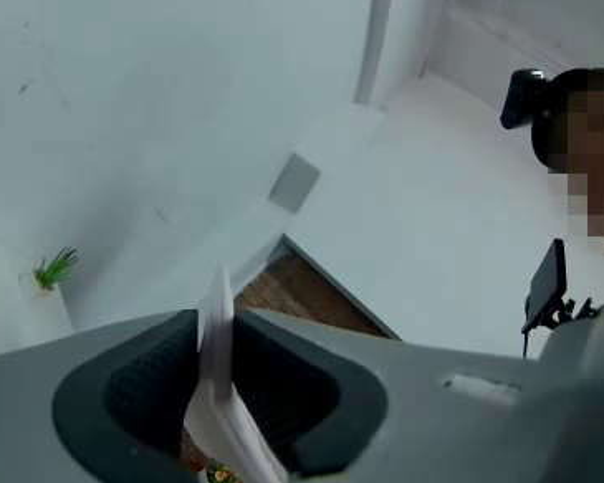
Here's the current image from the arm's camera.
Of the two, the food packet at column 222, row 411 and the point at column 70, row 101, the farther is the point at column 70, row 101.
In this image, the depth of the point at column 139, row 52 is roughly 0.29 meters.
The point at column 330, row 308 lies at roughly 1.19 meters from the camera.
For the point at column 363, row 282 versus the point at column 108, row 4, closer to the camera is the point at column 108, row 4.
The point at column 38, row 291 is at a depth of 0.30 meters.
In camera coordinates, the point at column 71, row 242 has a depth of 0.43 meters.
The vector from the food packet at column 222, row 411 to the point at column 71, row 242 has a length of 0.60 meters.
